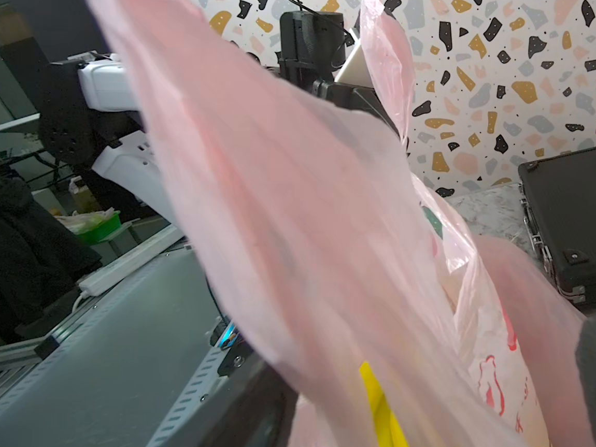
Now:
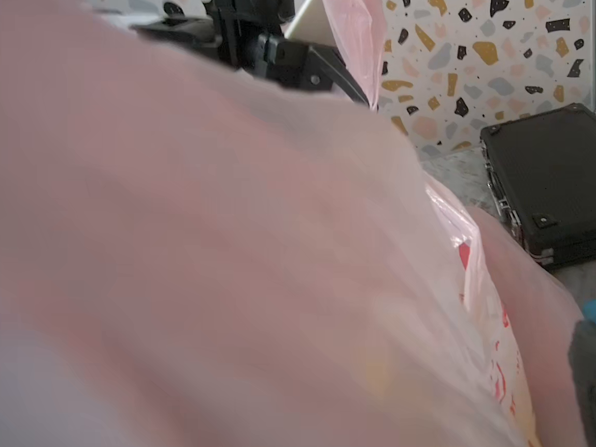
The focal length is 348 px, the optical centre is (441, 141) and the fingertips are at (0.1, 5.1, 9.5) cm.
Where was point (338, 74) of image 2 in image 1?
[376, 111]
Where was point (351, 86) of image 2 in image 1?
[386, 122]
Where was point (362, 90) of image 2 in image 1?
[394, 126]
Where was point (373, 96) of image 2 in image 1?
[403, 131]
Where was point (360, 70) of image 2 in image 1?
[393, 108]
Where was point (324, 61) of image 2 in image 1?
[365, 101]
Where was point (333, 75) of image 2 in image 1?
[372, 112]
